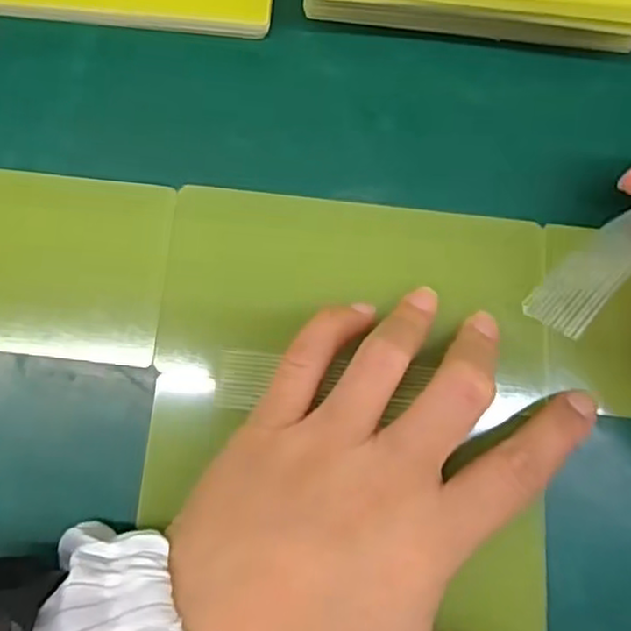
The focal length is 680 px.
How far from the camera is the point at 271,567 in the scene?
20.0 cm

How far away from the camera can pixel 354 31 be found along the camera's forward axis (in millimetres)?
265

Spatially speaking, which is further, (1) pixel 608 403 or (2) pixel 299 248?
(1) pixel 608 403

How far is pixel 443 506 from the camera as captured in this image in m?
0.22

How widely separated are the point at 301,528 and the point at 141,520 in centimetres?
6.3

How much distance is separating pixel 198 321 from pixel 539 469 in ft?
0.40

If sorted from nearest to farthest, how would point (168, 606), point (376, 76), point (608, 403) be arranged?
point (168, 606)
point (376, 76)
point (608, 403)

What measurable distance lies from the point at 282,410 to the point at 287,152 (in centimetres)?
9.7

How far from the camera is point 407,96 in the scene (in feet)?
0.86

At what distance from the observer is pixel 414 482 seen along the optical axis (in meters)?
0.22

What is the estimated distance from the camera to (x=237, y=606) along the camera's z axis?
194 millimetres

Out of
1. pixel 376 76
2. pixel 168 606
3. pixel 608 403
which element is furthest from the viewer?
pixel 608 403

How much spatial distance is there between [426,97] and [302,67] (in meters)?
0.05

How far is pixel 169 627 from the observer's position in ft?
0.61

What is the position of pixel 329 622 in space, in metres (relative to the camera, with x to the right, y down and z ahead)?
(0.002, 0.079, 0.202)

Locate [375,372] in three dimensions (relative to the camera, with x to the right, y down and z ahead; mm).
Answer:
(17, 15, 217)

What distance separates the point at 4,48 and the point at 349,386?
0.616 ft

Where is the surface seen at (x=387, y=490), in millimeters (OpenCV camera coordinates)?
(19, 48, 215)

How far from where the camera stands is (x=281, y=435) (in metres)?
0.22

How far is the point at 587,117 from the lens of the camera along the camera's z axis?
267mm

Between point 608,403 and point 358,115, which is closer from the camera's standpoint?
point 358,115

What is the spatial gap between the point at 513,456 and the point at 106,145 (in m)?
0.18

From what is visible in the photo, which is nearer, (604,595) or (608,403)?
(604,595)
